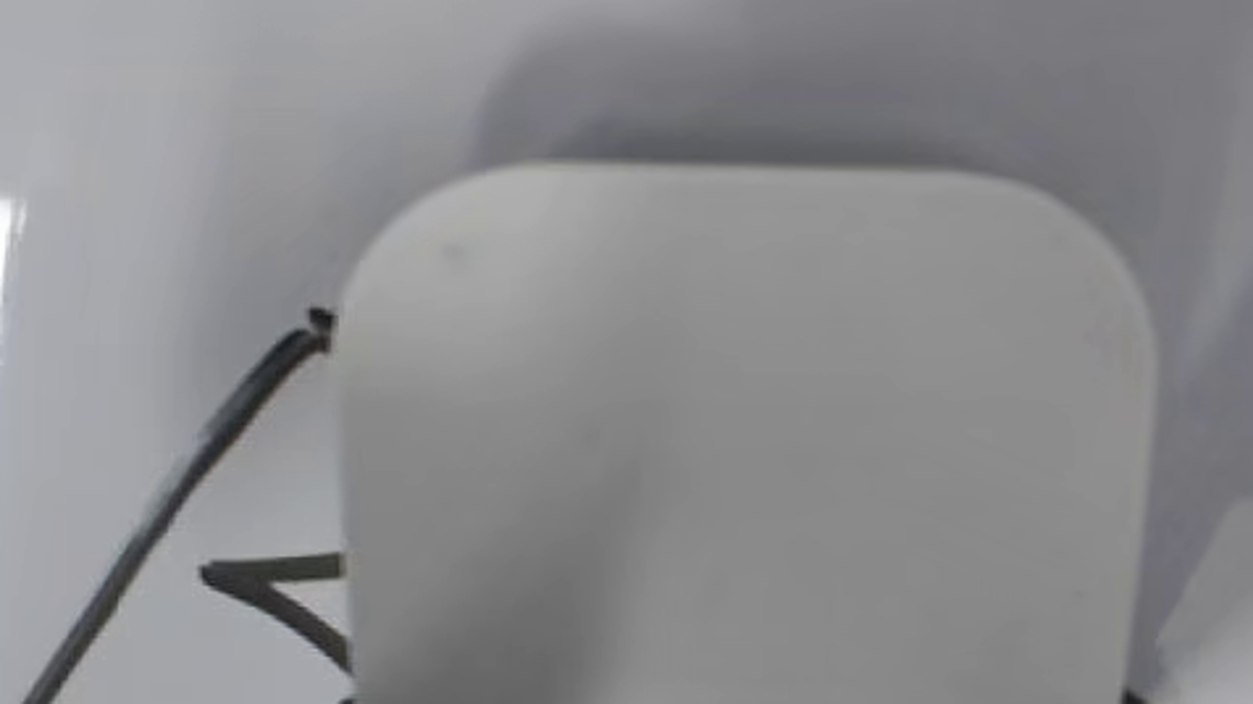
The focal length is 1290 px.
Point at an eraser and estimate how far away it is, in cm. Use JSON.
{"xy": [739, 634], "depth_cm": 9.8}
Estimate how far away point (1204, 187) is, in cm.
12.6
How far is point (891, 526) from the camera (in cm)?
9.5
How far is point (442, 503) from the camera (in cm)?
9.5
